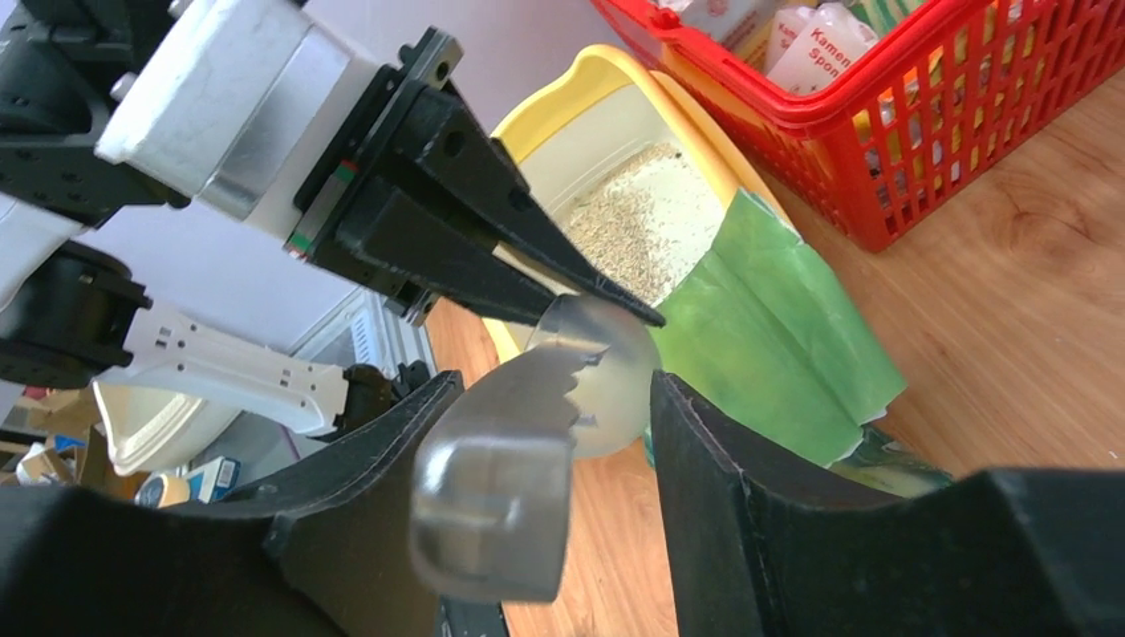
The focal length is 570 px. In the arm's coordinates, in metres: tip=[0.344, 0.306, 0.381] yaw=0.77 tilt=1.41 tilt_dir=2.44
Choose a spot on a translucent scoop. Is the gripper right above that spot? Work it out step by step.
Translucent scoop: at (584, 324)
Going straight down, the gripper lands at: (813, 543)
Offset right in the image ≈ -0.008 m
Offset up in the image ≈ 0.035 m
Image right, in the arm's axes = (cos(yaw), sin(yaw)) = (cos(0.77), sin(0.77)) = (0.718, 0.696)
Image up, in the arm's axes = (-sin(yaw), cos(yaw)) = (-0.696, 0.718)
Move = offset right × image right + offset up × image up = -0.008 × (0.718, 0.696) + 0.035 × (-0.696, 0.718) = (-0.030, 0.020) m
Target = tip + move = (0.344, 0.306) + (-0.030, 0.020) = (0.314, 0.326) m
Length of the move = √((-0.030)² + 0.020²) = 0.036 m
Lined up (within 0.02 m)? 0.036 ≥ 0.02, so no
